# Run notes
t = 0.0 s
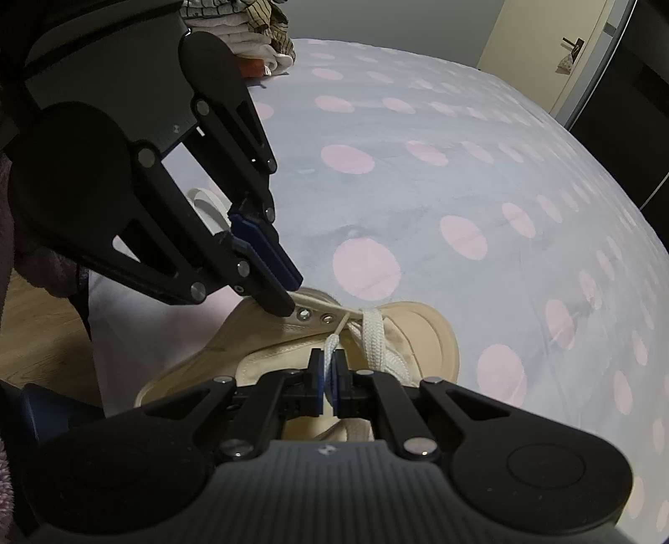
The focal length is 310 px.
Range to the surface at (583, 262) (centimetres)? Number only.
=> 43.5
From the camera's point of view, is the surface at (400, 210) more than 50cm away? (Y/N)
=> N.
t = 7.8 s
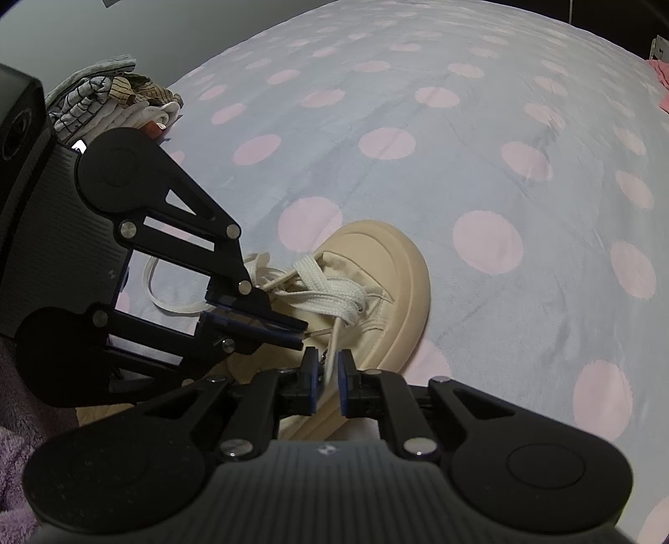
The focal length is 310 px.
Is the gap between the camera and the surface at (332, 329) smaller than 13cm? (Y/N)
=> N.
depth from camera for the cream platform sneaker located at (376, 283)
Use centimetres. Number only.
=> 21.6
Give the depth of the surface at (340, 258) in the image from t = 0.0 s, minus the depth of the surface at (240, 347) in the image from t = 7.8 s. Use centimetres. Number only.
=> 16.0
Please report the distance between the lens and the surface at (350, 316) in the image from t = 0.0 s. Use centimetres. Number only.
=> 18.4
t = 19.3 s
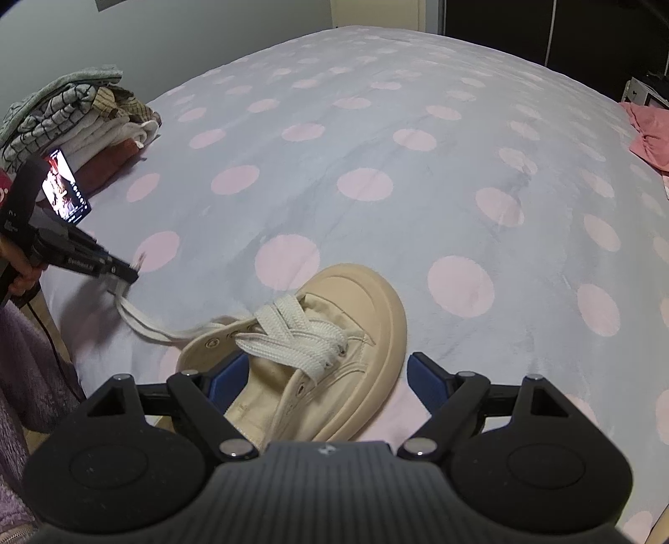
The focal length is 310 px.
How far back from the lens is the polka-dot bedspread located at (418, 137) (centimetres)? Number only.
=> 46.1
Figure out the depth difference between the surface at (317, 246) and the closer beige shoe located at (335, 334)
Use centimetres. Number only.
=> 13.9
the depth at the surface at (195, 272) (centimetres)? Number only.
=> 33.4
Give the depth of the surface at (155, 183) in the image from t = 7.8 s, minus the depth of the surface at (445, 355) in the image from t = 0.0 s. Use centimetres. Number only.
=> -9.7
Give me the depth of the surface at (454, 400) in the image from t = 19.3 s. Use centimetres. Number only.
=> 7.9
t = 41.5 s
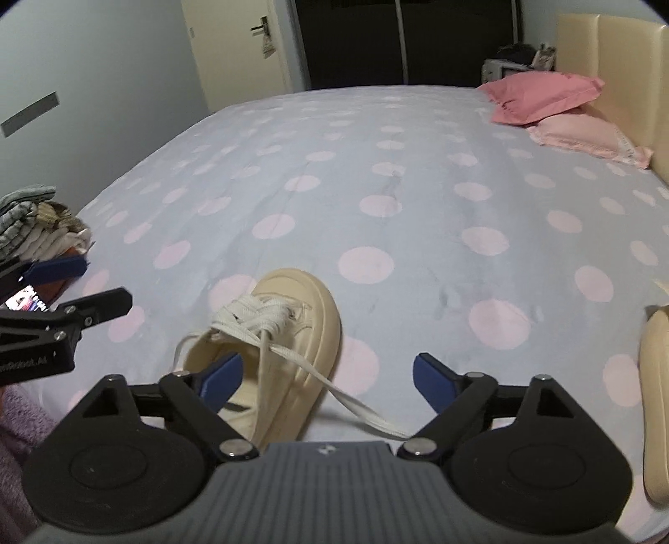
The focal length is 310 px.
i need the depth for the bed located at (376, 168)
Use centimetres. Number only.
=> 62.4
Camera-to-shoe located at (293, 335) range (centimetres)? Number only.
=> 28.3
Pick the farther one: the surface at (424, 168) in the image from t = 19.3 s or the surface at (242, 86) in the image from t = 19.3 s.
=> surface at (242, 86) in the image from t = 19.3 s
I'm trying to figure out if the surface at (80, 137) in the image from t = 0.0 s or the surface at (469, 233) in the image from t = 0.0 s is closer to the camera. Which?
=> surface at (80, 137) in the image from t = 0.0 s
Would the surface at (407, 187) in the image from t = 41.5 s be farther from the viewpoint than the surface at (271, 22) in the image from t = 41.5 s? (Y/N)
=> N.
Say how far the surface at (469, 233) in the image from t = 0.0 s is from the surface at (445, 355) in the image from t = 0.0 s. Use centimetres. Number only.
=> 22.9
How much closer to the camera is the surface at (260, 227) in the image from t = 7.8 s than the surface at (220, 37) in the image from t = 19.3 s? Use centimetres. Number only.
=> 109.8
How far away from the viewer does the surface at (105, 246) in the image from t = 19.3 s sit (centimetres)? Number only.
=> 38.5
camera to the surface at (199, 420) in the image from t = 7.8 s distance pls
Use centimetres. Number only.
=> 6.7
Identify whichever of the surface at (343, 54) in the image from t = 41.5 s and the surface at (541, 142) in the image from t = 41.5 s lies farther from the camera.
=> surface at (343, 54) in the image from t = 41.5 s
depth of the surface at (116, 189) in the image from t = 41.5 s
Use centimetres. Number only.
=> 90.0
